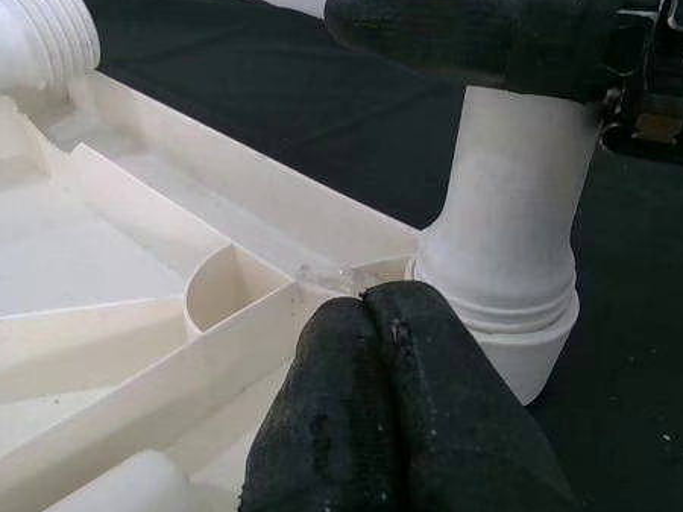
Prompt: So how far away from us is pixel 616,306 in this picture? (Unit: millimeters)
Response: About 249 mm.

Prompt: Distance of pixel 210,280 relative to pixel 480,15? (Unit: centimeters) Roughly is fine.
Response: About 12 cm.

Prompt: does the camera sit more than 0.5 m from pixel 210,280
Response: No.

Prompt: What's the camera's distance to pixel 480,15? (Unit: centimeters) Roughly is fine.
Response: About 12 cm.

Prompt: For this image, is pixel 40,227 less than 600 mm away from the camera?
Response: Yes.

